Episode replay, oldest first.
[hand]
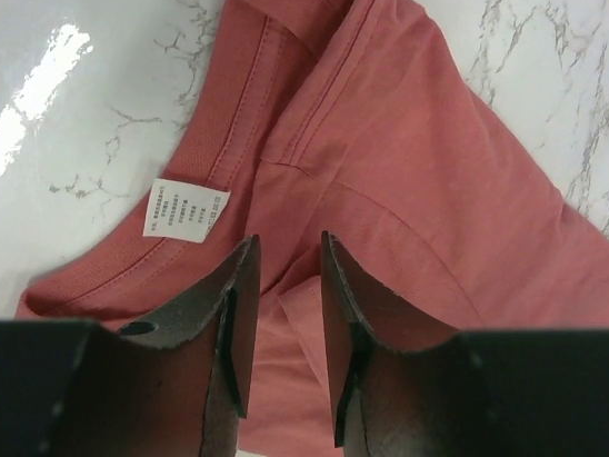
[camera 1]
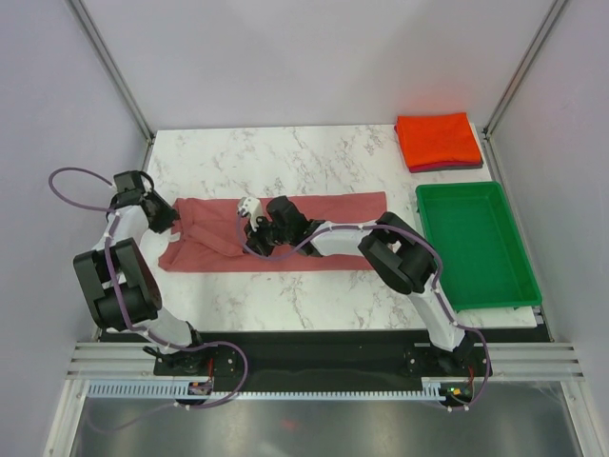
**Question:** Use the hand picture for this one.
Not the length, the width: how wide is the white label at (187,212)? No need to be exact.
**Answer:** 3 centimetres

